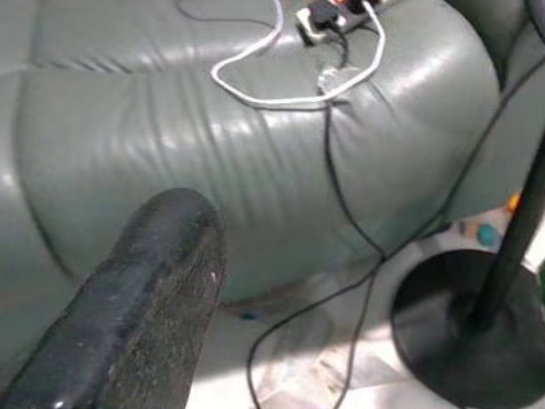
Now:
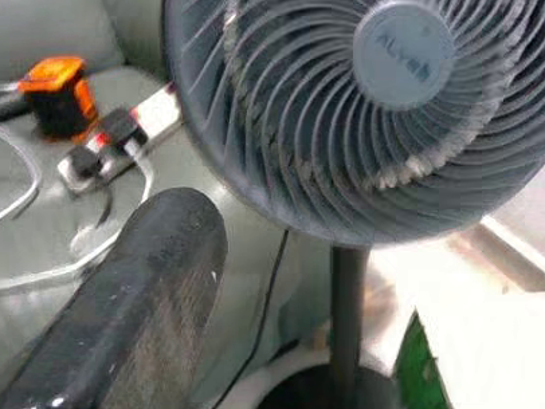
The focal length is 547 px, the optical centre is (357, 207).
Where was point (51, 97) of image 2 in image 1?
out of view
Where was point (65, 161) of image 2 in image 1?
[304, 11]
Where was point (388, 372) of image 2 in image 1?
[534, 270]
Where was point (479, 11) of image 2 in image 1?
out of view
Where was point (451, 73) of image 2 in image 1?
out of view
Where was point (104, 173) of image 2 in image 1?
[339, 26]
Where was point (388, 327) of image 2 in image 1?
[536, 232]
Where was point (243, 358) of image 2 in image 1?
[426, 216]
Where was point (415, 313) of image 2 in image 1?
out of view
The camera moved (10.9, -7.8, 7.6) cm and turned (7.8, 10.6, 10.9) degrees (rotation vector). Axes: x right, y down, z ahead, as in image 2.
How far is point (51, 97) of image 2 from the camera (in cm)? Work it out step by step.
Match in image 1: out of view, so can't triangulate
Depth by eye ≈ 69.1 cm
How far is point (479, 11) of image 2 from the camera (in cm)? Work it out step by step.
Match in image 1: out of view, so can't triangulate
Depth by eye ≈ 30.4 cm
